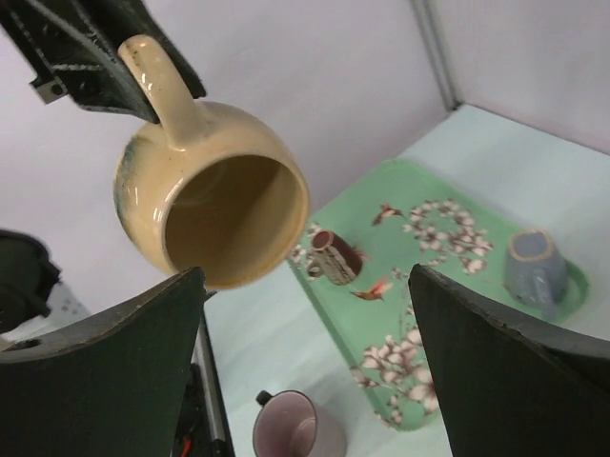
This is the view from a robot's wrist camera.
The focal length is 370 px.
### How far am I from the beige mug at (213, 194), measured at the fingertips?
Approximately 4.5 inches.

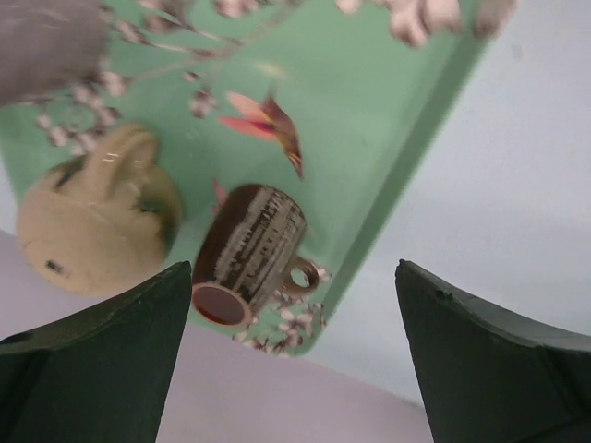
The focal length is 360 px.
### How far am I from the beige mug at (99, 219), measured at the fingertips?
Approximately 5.6 inches.

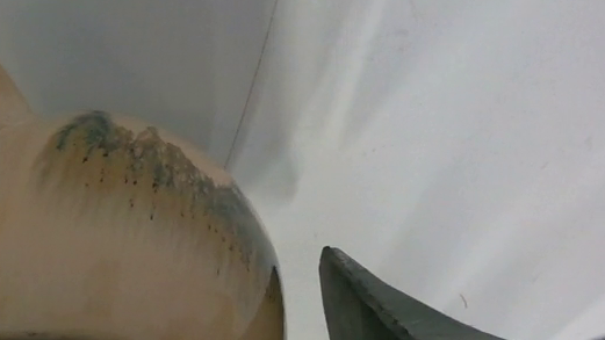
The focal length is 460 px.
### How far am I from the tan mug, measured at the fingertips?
Approximately 3.0 inches.

